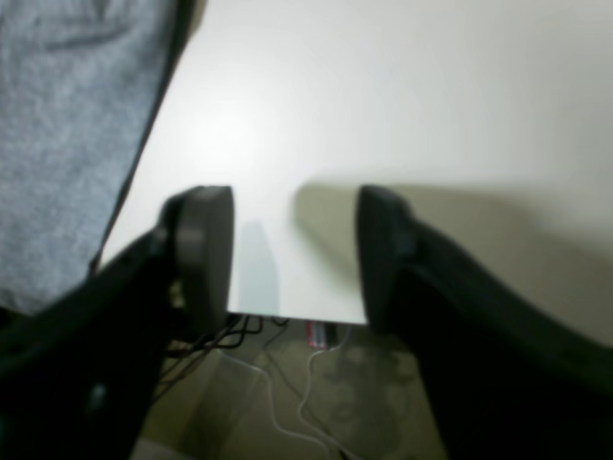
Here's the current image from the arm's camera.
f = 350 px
(1) Quick one: depth of the spot at column 62, row 227 in millimeters?
Solution: 207 millimeters.
(2) Order the spot at column 10, row 227 and the spot at column 144, row 55 by distance to the camera: which is closest?
Solution: The spot at column 144, row 55.
(3) Check if the spot at column 33, row 279 is closer to camera than the spot at column 64, row 92.
Solution: Nope.
(4) Tell me the distance between the camera and the spot at column 70, row 253. Use millimeters.
Solution: 210 millimeters.
